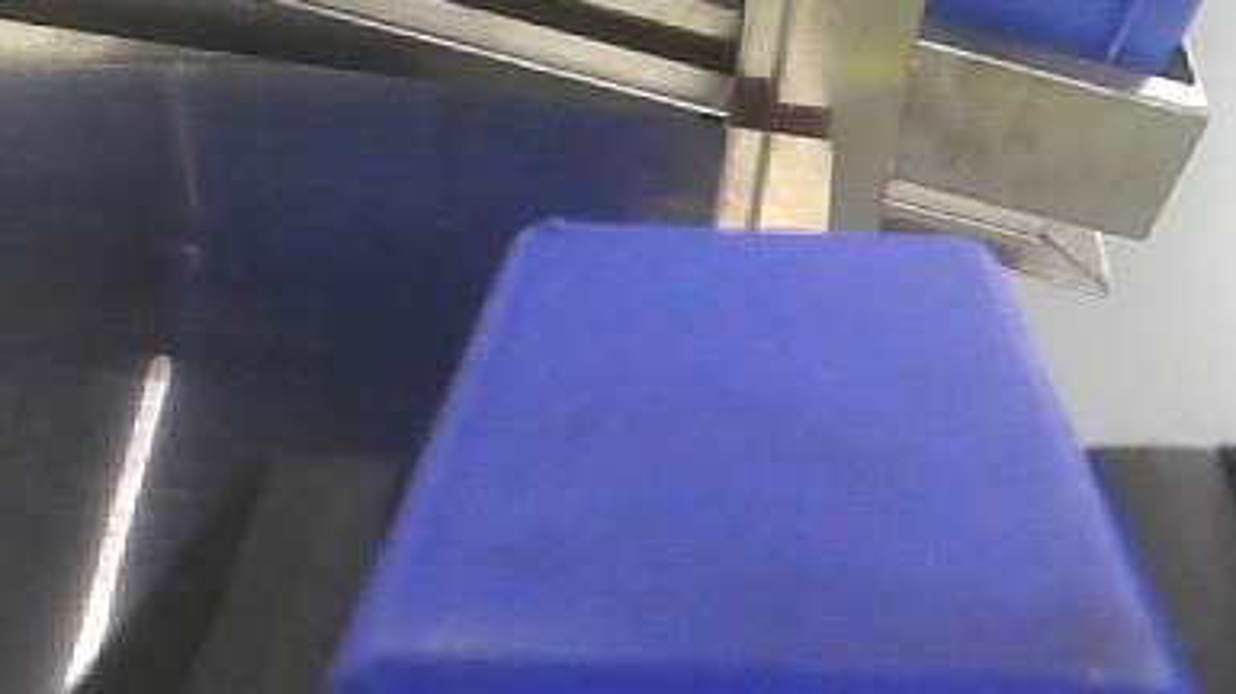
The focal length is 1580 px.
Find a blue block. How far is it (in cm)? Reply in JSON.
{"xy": [756, 644], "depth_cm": 8.1}
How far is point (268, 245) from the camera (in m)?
0.49
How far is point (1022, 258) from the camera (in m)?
0.69
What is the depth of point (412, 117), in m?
0.56
